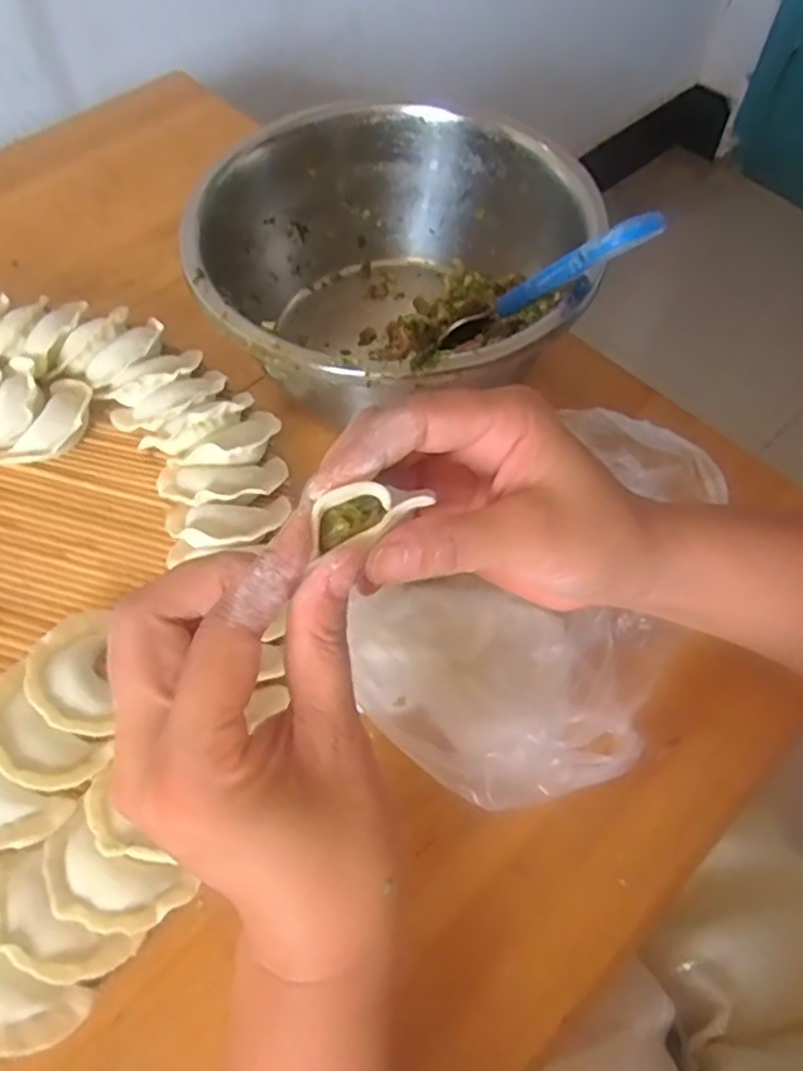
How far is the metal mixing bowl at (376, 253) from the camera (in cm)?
40.1
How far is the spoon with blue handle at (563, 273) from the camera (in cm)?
34.3
